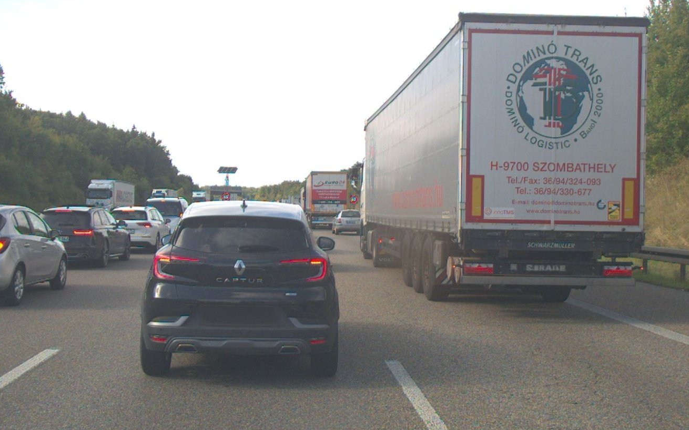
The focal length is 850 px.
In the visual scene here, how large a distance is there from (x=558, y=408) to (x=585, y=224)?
5171 mm

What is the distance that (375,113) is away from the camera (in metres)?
22.9

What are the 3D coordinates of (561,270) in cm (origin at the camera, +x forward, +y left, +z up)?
(1177, -298, -73)

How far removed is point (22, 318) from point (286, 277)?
5.84 m

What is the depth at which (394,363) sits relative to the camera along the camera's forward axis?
852 centimetres

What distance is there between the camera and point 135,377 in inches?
297

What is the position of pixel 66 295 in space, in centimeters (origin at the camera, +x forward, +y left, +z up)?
(1454, 480, -132)

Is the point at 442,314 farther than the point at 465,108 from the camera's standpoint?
Yes

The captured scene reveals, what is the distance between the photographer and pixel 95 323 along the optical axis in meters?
11.0

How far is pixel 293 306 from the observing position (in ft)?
23.2

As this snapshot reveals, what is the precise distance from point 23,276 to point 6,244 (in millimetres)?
719

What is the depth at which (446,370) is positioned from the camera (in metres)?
8.22

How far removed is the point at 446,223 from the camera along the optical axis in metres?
12.4

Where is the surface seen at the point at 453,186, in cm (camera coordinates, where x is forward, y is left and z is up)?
(1163, -148, 37)

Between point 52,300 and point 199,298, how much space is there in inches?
282

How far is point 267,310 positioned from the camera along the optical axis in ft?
23.4

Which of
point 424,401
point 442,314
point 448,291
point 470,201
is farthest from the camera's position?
point 448,291

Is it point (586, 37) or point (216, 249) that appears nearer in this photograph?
point (216, 249)

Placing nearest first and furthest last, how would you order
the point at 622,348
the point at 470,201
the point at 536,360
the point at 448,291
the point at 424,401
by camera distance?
the point at 424,401 → the point at 536,360 → the point at 622,348 → the point at 470,201 → the point at 448,291

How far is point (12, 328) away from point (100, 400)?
14.1 ft

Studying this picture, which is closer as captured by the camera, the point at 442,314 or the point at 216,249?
the point at 216,249

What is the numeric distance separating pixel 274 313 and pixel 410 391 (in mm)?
1305

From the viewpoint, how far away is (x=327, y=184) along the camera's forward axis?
59.9 m
